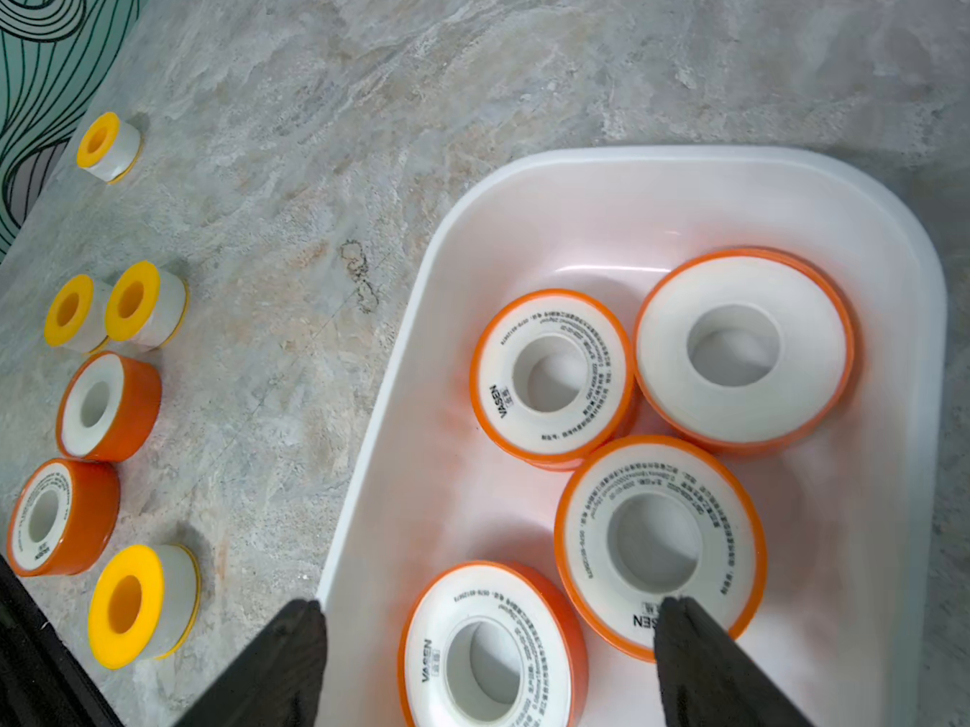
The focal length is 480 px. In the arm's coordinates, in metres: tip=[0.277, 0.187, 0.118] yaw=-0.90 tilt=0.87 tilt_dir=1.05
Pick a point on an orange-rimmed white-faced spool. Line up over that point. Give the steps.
Orange-rimmed white-faced spool: pixel (659, 526)
Going straight down, the gripper lands at: (581, 582)
Offset right in the picture ≈ 0.026 m
Offset up in the picture ≈ 0.018 m
Picture right, in the arm's axes = (cos(yaw), sin(yaw)) = (cos(-0.90), sin(-0.90)) = (0.622, -0.783)
Picture up, in the arm's axes = (-sin(yaw), cos(yaw)) = (0.783, 0.622)
Move = offset right · picture right + offset up · picture up = 0.026 · (0.622, -0.783) + 0.018 · (0.783, 0.622) = (0.030, -0.009) m
Target = tip + move = (0.277, 0.187) + (0.030, -0.009) = (0.307, 0.178) m
Distance to move = √(0.030² + (-0.009)²) = 0.031 m
Lined up before moving (within 0.02 m)? 0.031 ≥ 0.02, so no
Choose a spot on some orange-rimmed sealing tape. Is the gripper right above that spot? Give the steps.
Orange-rimmed sealing tape: pixel (107, 412)
Going straight down, the gripper lands at: (581, 582)
Offset right in the picture ≈ -0.323 m
Offset up in the picture ≈ 0.082 m
Picture right, in the arm's axes = (cos(yaw), sin(yaw)) = (cos(-0.90), sin(-0.90)) = (0.622, -0.783)
Picture up, in the arm's axes = (-sin(yaw), cos(yaw)) = (0.783, 0.622)
Move = offset right · picture right + offset up · picture up = -0.323 · (0.622, -0.783) + 0.082 · (0.783, 0.622) = (-0.137, 0.304) m
Target = tip + move = (0.277, 0.187) + (-0.137, 0.304) = (0.140, 0.491) m
Distance to move = √((-0.137)² + 0.304²) = 0.333 m
Lined up (within 0.02 m)? 0.333 ≥ 0.02, so no
